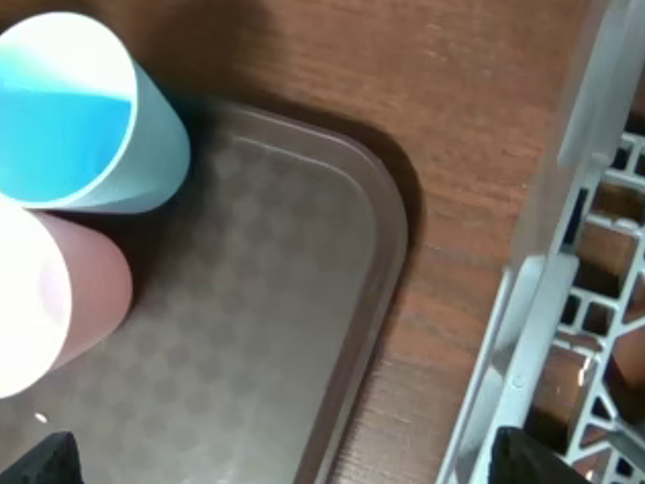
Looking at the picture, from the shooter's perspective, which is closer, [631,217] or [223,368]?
[631,217]

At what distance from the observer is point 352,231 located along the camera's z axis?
30.8 centimetres

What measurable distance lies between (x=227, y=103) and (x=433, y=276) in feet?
0.420

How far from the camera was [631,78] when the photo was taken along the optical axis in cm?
19.8

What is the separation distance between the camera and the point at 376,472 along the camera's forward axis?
0.983 feet

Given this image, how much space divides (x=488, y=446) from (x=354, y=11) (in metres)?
0.213

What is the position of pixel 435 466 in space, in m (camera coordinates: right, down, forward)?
(0.050, 0.099, 0.295)

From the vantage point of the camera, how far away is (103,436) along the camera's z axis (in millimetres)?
322

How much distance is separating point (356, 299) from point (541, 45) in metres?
0.141

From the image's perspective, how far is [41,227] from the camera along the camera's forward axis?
25.5cm

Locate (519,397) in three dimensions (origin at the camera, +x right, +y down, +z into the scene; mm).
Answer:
(57, 45, 196)

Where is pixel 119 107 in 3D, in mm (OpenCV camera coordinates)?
(-96, -64, 308)

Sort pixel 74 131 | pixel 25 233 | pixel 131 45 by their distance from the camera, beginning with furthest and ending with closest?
pixel 131 45 > pixel 74 131 > pixel 25 233

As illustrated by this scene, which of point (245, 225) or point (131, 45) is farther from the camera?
point (131, 45)

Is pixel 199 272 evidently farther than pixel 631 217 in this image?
Yes

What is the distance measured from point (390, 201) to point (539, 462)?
0.733ft

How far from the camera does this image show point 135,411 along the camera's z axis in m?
0.320

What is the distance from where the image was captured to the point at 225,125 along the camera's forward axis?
1.058 feet

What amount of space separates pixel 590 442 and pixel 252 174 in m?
0.188

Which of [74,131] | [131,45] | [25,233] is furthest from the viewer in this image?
[131,45]

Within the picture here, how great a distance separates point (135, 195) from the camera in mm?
286

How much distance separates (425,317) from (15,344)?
0.177 m

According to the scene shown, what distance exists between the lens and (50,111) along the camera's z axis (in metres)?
0.292
